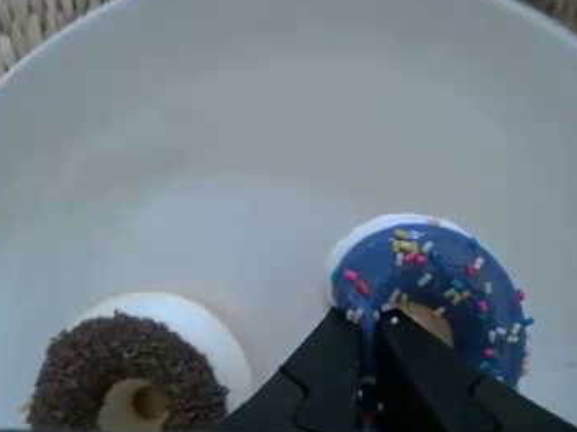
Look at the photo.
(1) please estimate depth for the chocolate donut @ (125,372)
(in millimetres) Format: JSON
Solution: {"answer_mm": 113}
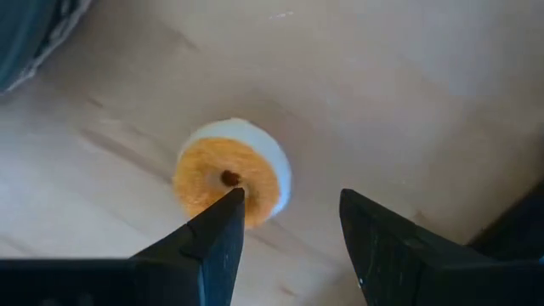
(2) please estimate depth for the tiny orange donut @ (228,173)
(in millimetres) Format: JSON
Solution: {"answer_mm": 117}
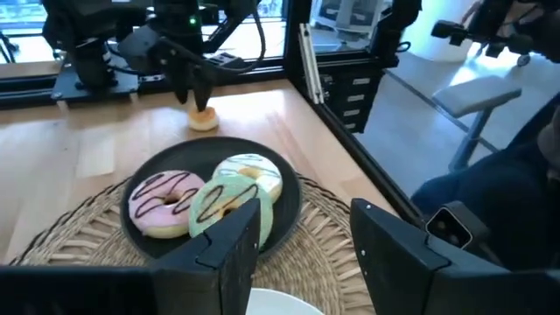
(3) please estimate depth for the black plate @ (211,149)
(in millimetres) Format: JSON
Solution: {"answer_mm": 385}
